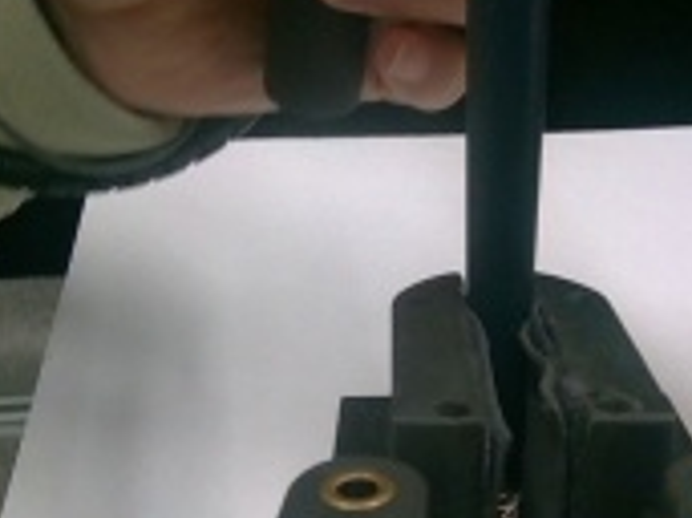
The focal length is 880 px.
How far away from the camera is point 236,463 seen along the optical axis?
28.2cm

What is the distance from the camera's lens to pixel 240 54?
0.23 meters

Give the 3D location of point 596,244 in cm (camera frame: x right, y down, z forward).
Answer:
(12.0, -0.7, 41.1)

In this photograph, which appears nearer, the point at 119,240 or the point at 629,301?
the point at 629,301

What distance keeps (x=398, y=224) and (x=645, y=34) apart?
34.55 inches

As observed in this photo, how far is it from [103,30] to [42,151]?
0.05 m

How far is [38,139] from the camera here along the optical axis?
0.25 meters

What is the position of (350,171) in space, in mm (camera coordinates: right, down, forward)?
(3, -46, 476)

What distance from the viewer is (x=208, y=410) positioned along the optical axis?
12.00 inches

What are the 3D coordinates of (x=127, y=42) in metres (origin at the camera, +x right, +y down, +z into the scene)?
(-0.053, -0.053, 0.222)

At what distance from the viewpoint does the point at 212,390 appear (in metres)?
0.32

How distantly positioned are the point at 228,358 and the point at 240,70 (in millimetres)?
133

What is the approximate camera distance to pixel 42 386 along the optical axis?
0.32 metres

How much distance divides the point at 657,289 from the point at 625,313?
2.7 cm

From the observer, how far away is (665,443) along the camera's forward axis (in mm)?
72

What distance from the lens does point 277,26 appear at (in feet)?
0.69

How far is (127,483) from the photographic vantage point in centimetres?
27.4

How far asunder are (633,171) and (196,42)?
33.0 cm

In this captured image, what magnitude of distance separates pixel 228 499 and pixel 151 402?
0.188 ft
